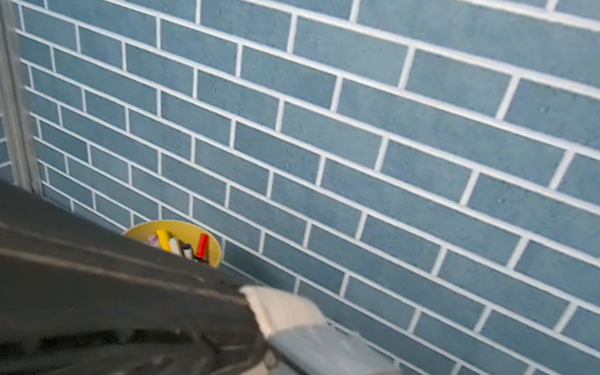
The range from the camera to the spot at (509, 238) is 0.475 metres.
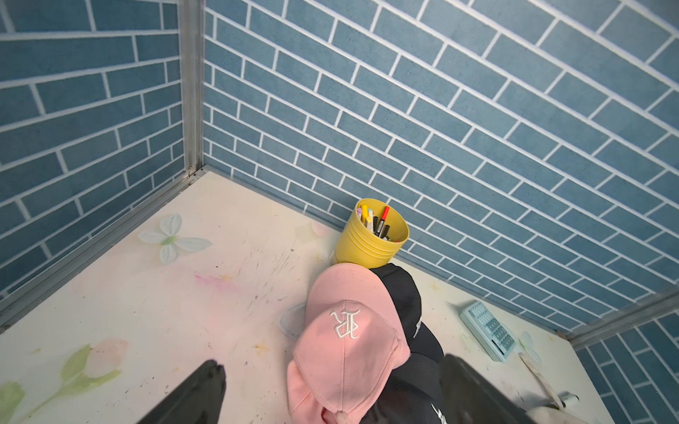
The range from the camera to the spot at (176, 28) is 0.432 metres.
